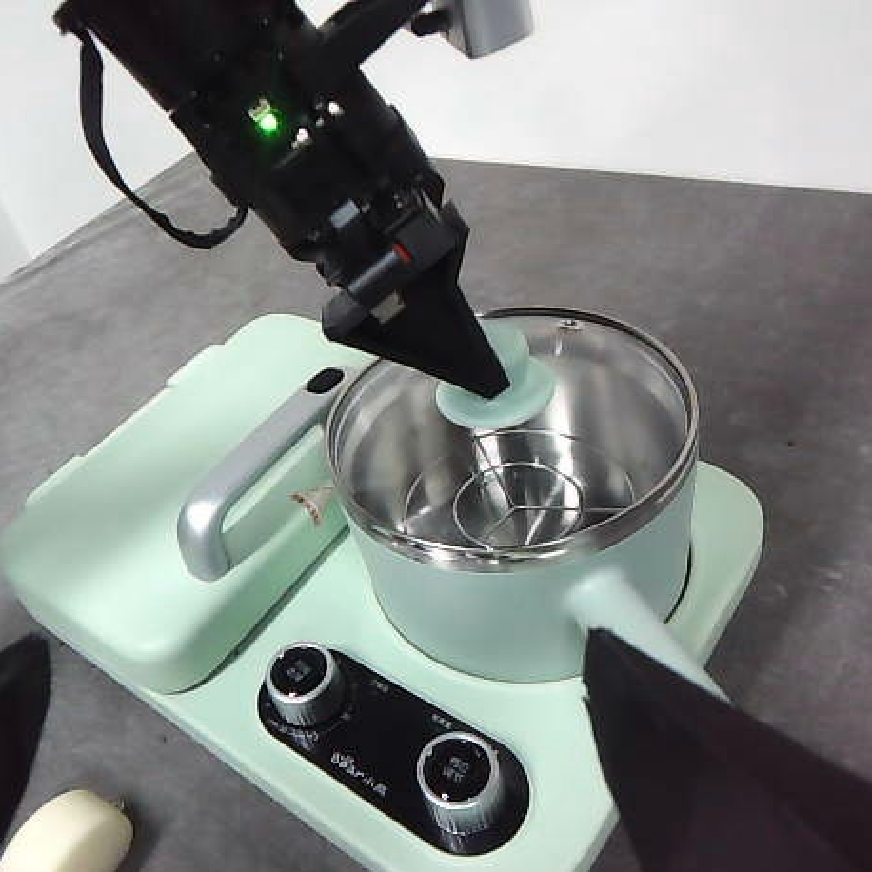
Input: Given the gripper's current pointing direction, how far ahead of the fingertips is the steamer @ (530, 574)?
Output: For the fingertips to be even with the steamer @ (530, 574), the arm must advance 18.2 cm.
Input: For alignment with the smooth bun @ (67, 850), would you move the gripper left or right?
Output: To line up with the smooth bun @ (67, 850), the gripper must shift left.
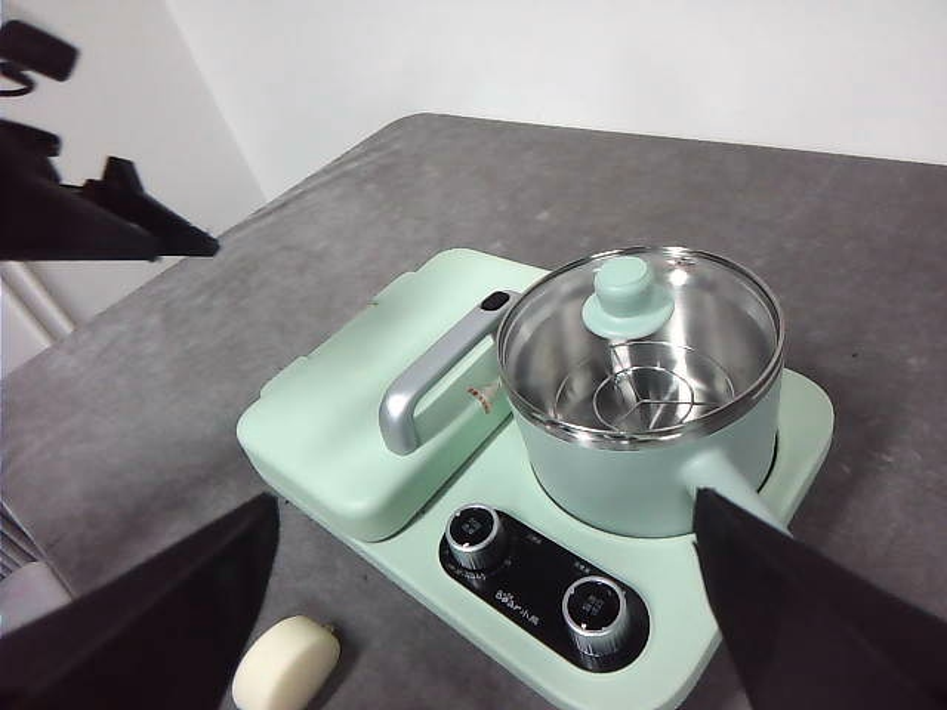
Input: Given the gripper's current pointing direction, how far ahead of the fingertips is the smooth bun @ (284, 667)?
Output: For the fingertips to be even with the smooth bun @ (284, 667), the arm must advance 19.4 cm.
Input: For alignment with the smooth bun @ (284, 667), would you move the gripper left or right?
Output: To line up with the smooth bun @ (284, 667), the gripper must shift left.
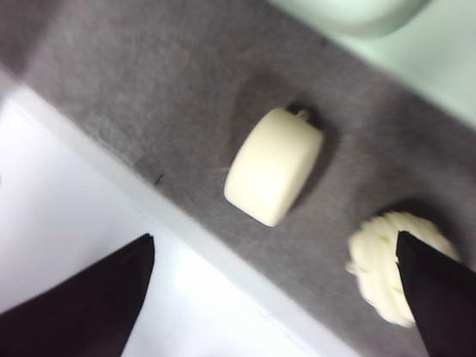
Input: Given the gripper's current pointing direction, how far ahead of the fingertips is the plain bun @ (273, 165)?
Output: For the fingertips to be even with the plain bun @ (273, 165), the arm must advance 7.9 cm.
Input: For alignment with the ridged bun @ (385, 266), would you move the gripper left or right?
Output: To line up with the ridged bun @ (385, 266), the gripper must shift right.
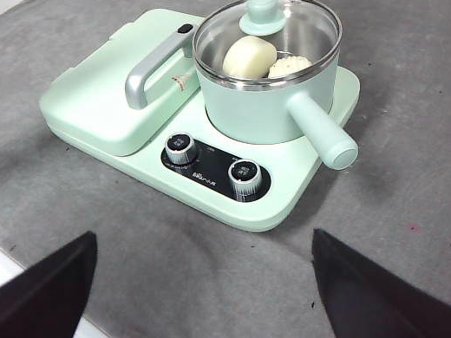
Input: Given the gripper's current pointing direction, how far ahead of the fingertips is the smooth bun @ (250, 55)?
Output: For the fingertips to be even with the smooth bun @ (250, 55), the arm must advance 34.0 cm.
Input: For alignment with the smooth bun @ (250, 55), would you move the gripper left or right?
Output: To line up with the smooth bun @ (250, 55), the gripper must shift right.
